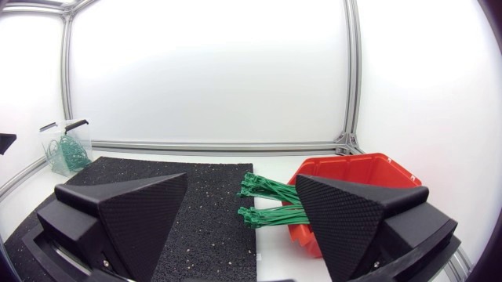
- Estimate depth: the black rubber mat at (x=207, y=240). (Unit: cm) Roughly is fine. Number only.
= 26
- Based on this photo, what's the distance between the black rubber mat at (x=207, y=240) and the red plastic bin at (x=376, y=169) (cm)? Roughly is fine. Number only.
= 36
